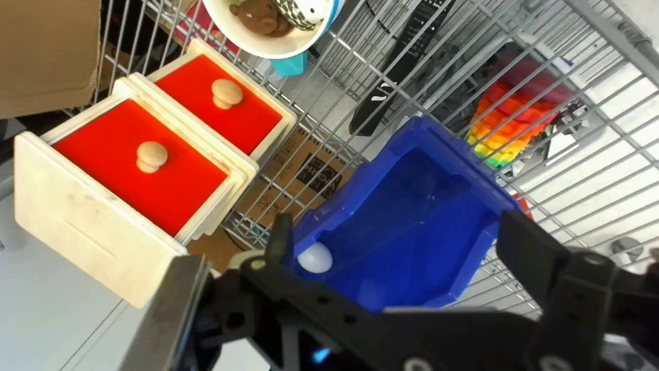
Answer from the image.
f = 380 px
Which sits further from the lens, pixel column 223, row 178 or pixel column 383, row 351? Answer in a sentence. Between pixel column 383, row 351 and pixel column 223, row 178, the object deeper in the scene is pixel column 223, row 178.
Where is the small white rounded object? It is inside the blue bin, near one end.
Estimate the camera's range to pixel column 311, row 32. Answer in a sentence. From where the picture was taken, pixel column 311, row 32 is about 339 mm away.
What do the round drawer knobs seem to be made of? Light-coloured wood
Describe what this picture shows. A robot gripper is over a blue plastic bin holding a white rounded object, beside a box with two red-fronted drawers, a bowl of small figures and a metal wire rack.
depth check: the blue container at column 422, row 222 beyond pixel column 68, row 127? yep
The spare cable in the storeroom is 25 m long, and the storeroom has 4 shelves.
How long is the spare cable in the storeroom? 25 m
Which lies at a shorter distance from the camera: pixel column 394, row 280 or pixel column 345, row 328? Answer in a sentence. Depth-wise, of pixel column 394, row 280 and pixel column 345, row 328, the nearer is pixel column 345, row 328.
